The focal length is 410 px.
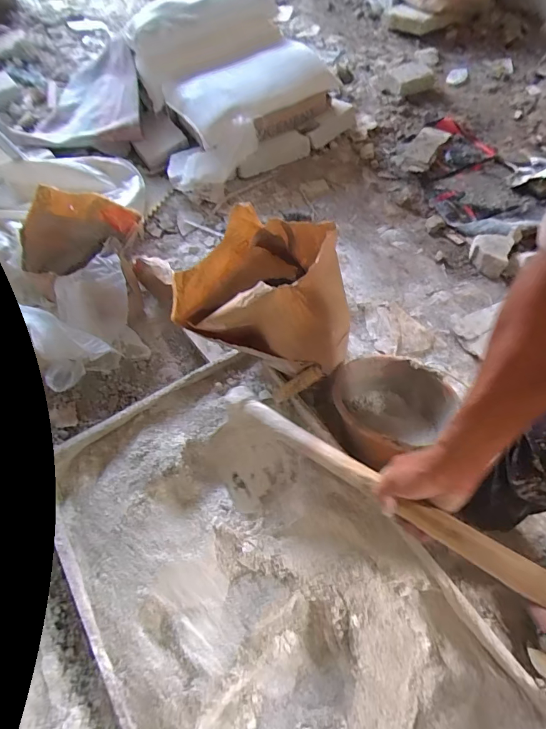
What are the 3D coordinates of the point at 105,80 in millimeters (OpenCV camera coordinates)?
(-658, -1115, 1624)

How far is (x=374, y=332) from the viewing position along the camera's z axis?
125.8cm

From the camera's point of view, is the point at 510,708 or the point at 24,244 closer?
the point at 510,708

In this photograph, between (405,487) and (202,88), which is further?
(202,88)

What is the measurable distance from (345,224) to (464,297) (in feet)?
1.654

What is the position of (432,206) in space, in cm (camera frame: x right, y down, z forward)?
(60.6, -59.9, 156.6)

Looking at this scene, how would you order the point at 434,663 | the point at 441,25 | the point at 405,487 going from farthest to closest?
the point at 441,25
the point at 434,663
the point at 405,487

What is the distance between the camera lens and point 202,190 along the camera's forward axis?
60.40 inches

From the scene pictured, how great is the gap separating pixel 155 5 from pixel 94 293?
3.756ft

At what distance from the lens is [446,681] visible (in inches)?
29.81

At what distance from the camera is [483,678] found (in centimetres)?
74.7

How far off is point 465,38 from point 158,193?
1.851 meters

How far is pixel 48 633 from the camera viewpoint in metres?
0.807

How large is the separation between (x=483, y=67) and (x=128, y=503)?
2516mm

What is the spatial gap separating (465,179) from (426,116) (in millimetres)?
438

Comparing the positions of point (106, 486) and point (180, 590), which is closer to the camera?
point (180, 590)

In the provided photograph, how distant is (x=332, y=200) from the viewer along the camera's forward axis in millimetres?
1596

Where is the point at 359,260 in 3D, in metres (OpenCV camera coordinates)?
(0.296, -0.356, 1.412)

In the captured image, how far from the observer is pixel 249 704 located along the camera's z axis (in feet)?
2.488

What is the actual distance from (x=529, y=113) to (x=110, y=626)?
241.4cm

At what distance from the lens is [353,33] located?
2.233m

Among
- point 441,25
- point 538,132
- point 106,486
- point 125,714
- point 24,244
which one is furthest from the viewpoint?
point 441,25

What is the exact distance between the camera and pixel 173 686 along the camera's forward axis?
2.345 feet
